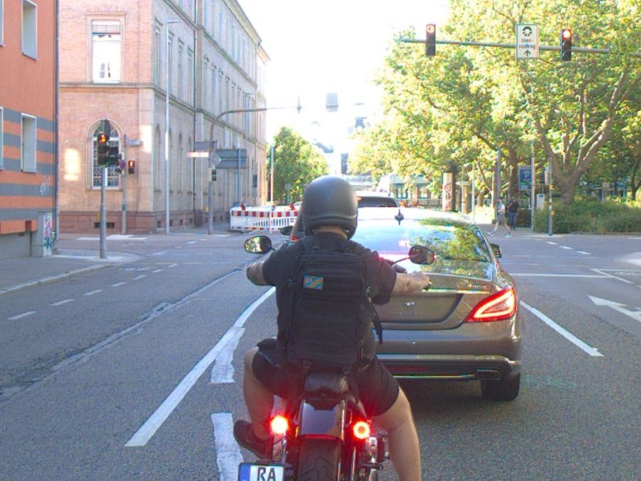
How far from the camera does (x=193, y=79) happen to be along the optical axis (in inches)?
2364

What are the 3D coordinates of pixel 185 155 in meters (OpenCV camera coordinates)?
(-6.74, -4.04, 57.69)

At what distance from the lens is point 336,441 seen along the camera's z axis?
169 inches

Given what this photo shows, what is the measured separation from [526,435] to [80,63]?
143 feet

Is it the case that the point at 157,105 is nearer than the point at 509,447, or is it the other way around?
the point at 509,447

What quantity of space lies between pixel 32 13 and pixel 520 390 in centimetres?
2383

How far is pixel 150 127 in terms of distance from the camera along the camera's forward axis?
48.5 meters

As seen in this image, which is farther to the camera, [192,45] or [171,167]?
[192,45]

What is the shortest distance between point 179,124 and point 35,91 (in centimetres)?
2589

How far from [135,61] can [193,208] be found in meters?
13.1

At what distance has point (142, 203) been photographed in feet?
159

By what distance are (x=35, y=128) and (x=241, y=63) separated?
50833mm

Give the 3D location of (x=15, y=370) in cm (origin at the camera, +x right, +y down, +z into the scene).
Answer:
(-284, 115, 1090)

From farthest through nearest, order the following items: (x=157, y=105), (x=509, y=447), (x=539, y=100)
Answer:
1. (x=539, y=100)
2. (x=157, y=105)
3. (x=509, y=447)

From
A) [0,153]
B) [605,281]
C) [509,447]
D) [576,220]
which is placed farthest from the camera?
[576,220]

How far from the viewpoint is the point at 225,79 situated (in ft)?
234

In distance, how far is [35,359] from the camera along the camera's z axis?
1179 cm

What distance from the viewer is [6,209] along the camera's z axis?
89.9 feet

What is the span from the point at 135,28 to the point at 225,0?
2316 cm

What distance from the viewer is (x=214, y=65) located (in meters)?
65.6

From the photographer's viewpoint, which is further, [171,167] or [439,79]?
[439,79]

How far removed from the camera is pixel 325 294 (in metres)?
4.79

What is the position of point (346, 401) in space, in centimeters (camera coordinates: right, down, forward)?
(11, 62, 467)
